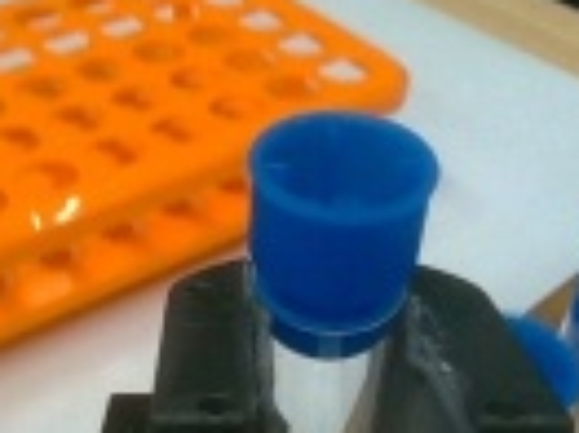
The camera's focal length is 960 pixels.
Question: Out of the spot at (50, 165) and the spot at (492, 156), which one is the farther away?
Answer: I think the spot at (492, 156).

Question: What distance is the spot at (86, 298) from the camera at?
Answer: Approximately 280 mm.

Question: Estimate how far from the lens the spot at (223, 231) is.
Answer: It's 305 mm away.

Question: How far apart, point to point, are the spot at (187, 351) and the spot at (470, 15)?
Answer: Around 470 mm.

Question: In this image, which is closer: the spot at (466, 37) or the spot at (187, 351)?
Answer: The spot at (187, 351) sits closer.

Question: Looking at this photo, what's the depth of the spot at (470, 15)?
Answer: Somewhere near 523 mm.

